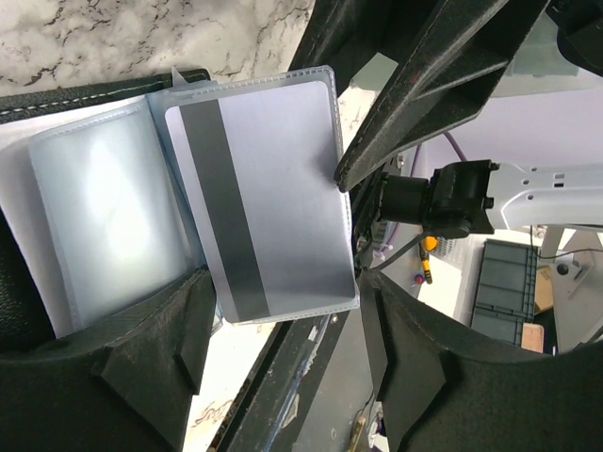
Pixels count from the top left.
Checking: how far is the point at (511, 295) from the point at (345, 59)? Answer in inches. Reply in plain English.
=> Close to 113.0 inches.
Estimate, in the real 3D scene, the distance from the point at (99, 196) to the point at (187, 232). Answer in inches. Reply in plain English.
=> It comes to 1.4 inches.
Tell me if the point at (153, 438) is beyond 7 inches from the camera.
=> nope
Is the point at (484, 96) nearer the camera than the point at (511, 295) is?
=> yep
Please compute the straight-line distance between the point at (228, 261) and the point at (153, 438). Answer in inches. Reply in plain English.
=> My estimate is 2.5 inches.
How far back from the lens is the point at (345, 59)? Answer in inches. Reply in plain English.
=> I'd estimate 5.8 inches.
